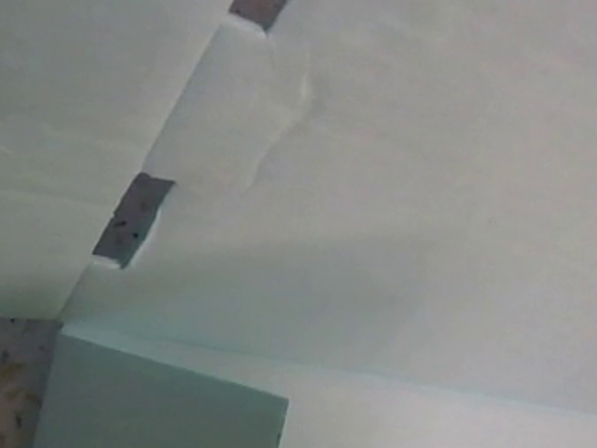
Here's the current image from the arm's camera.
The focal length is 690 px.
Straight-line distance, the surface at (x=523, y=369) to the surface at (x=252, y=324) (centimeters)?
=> The distance of the surface at (x=523, y=369) from the surface at (x=252, y=324) is about 6.6 cm.
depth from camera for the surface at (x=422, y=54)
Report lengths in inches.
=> The camera is separated from the surface at (x=422, y=54) by 3.1 in.
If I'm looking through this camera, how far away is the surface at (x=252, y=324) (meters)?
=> The distance from the camera to the surface at (x=252, y=324) is 0.119 m.
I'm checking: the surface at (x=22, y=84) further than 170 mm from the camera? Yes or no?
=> No
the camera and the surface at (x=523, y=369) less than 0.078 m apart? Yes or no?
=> No
